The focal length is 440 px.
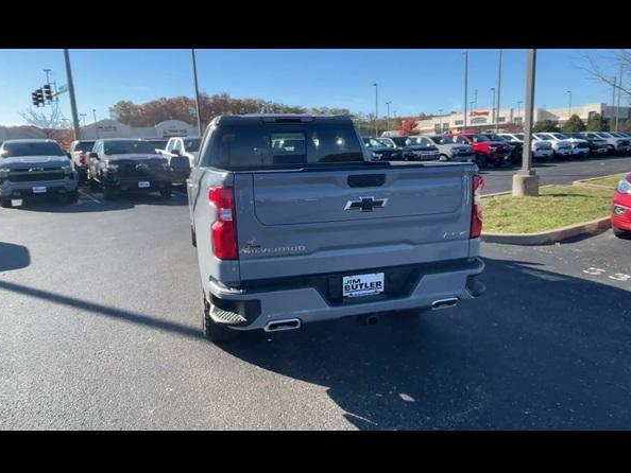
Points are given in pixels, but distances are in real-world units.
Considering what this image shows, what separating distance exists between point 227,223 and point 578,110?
310 feet

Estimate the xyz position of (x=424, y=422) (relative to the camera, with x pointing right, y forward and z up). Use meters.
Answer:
(0.71, 2.88, -1.22)

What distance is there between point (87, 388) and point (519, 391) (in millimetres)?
3223

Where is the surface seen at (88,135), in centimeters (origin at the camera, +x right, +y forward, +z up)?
(-3759, 7199, 1681)

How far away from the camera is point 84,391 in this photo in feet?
10.7

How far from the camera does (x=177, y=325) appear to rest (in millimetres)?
4431

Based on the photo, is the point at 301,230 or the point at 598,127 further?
the point at 598,127

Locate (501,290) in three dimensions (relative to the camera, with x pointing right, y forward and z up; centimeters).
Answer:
(223, 527, -64)

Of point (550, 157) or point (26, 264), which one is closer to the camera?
point (26, 264)

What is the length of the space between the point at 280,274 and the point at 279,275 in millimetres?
11

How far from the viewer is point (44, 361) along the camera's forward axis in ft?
12.3

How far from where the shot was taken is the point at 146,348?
3.95m

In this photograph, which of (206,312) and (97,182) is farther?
(97,182)

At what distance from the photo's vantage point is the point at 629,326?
4.21 metres

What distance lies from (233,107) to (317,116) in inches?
3071

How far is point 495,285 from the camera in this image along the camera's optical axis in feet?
17.7

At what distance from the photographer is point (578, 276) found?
5700 mm

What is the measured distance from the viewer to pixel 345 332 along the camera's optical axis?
14.0 feet

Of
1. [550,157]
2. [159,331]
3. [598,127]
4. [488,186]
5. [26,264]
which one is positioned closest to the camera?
[159,331]

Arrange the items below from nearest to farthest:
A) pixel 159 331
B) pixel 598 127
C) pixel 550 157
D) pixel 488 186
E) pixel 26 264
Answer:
pixel 159 331
pixel 26 264
pixel 488 186
pixel 550 157
pixel 598 127

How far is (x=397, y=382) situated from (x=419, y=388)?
0.17 metres

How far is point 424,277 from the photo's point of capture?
131 inches

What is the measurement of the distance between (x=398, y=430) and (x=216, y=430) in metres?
1.18
